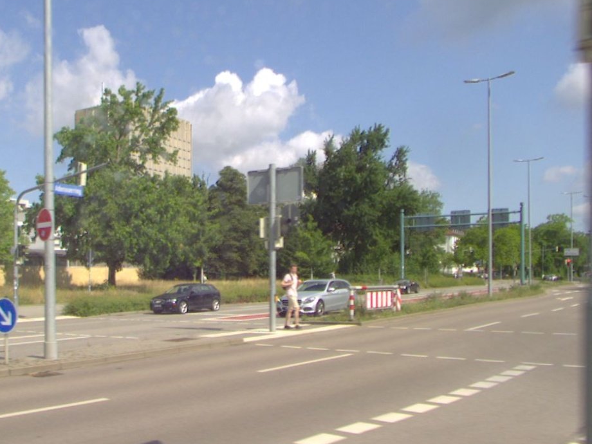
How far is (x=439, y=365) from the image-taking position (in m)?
11.2

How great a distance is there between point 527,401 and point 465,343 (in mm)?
6775

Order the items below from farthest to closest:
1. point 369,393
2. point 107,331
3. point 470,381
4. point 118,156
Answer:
point 118,156 → point 107,331 → point 470,381 → point 369,393

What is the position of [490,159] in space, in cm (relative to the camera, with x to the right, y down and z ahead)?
(1068, -327, 3906)

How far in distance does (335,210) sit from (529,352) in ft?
211

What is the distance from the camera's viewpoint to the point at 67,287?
43899 mm

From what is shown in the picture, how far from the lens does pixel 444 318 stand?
23.1m

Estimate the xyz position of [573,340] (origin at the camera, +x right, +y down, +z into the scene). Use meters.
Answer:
(6.10, 2.61, 15.54)

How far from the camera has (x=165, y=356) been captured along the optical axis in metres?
12.2

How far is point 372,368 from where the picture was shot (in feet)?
35.6

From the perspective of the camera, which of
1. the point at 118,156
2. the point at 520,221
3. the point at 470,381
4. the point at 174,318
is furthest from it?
the point at 520,221

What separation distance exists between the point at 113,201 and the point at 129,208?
7.12ft

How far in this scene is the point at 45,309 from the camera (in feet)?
95.4

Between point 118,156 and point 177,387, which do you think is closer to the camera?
point 177,387

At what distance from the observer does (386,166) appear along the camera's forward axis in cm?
8089

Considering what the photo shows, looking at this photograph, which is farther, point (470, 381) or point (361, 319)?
point (361, 319)

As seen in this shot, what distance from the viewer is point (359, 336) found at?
54.6 ft

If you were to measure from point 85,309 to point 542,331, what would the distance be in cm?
1858

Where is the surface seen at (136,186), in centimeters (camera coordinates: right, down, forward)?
(-1050, -235, 4103)

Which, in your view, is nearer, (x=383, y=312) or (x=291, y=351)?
(x=291, y=351)

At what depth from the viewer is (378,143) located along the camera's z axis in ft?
264

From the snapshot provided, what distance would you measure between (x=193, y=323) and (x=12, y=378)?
1317 centimetres

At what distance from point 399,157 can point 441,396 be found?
2893 inches
